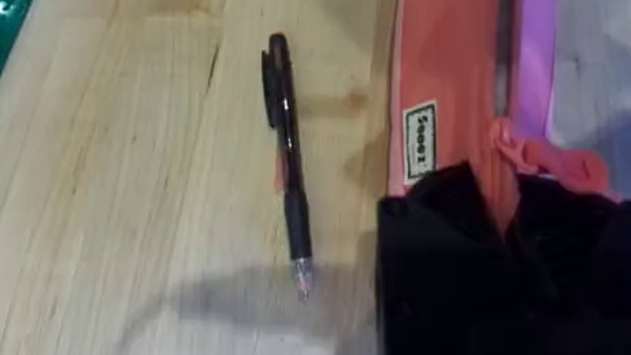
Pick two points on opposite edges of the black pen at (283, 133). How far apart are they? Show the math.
Physical span ≈ 14.5 cm
Endpoints: (272, 35), (303, 299)
Span in pixels = sqrt((303 - 272)^2 + (299 - 35)^2) = 266 px
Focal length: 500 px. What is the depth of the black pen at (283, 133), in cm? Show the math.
Depth = focal length * physical span / span in pixels = 500 * 14.5 / 266 = 27.3 cm
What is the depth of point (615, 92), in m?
0.288
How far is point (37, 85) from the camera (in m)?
0.280
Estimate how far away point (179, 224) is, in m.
0.255
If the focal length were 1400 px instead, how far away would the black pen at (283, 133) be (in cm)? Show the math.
Depth = focal length * physical span / span in pixels = 1400 * 14.5 / 266 = 76.3 cm
